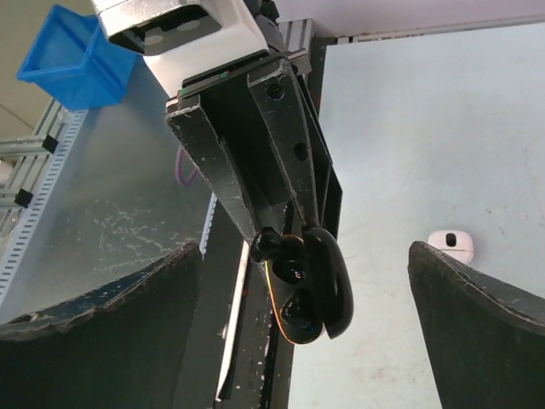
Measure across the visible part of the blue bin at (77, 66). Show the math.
True size ≈ 19.4 cm
Edge pixels: (36, 38), (125, 86)
Size in the image = √((125 - 36)² + (86 - 38)²) = 101 px
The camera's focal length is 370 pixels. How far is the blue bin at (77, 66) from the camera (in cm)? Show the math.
Depth = focal length × true size / size in the image = 370 × 19.4 / 101 = 71.1 cm
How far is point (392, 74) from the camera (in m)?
0.63
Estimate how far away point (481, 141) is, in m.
0.54
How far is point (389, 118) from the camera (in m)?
0.59
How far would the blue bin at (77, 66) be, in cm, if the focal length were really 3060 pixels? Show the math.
Depth = focal length × true size / size in the image = 3060 × 19.4 / 101 = 587.8 cm
